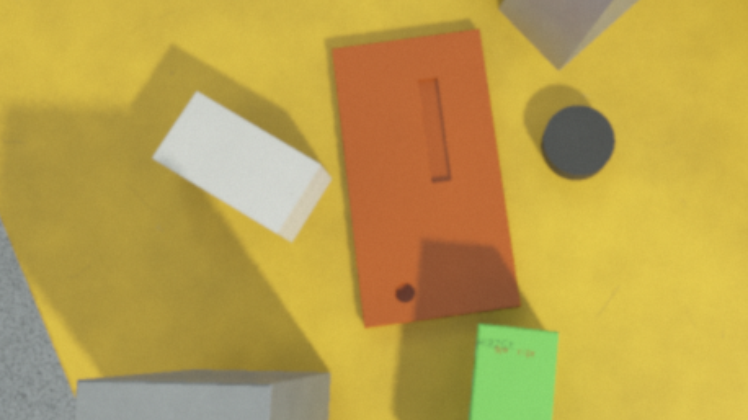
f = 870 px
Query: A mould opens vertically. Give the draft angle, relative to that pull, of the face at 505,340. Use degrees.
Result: 90°
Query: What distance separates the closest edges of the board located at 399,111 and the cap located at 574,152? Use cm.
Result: 2 centimeters
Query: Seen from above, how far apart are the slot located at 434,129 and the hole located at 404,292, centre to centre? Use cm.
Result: 8 centimeters
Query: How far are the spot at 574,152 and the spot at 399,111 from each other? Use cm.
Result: 9 centimeters
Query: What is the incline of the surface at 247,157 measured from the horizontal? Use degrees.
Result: 0°
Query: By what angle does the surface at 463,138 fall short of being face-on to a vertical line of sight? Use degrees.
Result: 0°
